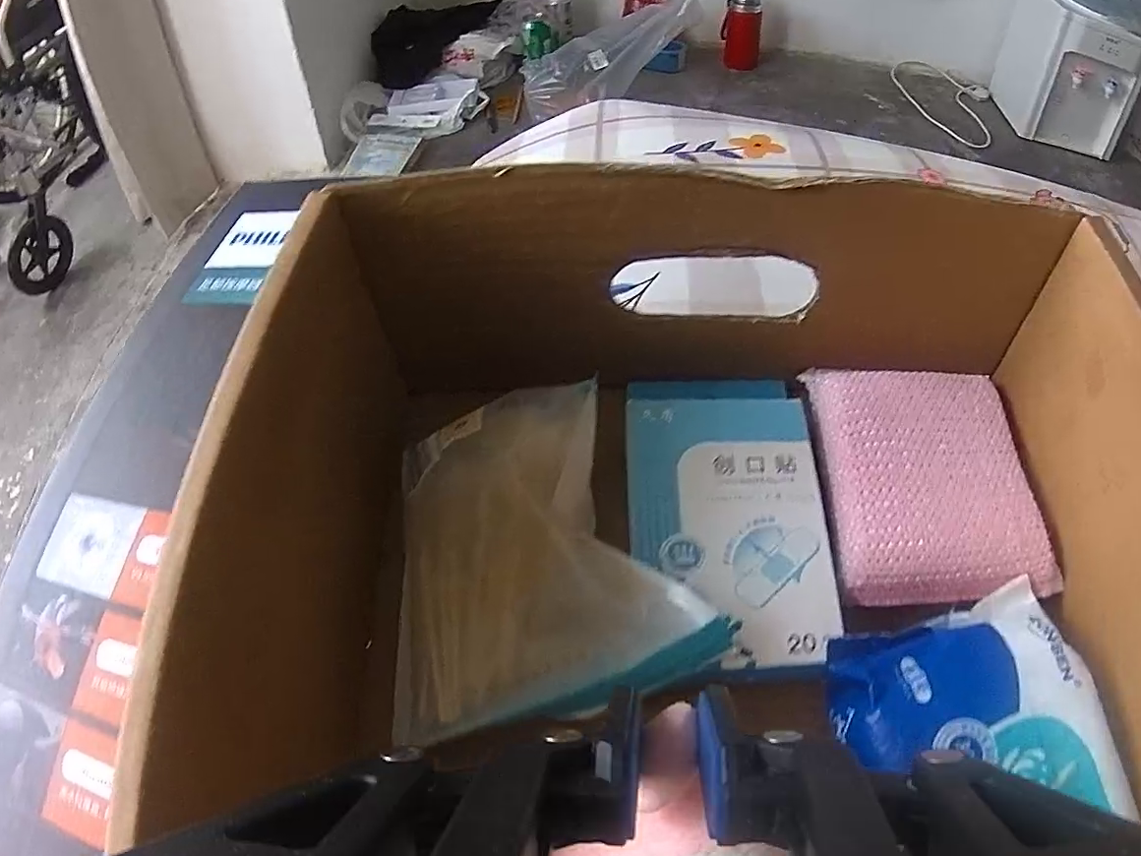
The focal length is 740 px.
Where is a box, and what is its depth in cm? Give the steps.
Location: (722, 475)
Edge pixels: (629, 540), (825, 519)
Span in the image = √((825 − 629)² + (540 − 519)²) = 197 px
Real span ≈ 7.2 cm
Depth = focal length × real span / span in the image = 740 × 7.2 / 197 = 27.0 cm
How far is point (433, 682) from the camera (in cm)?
23.0
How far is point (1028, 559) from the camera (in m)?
0.248
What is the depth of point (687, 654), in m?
0.228
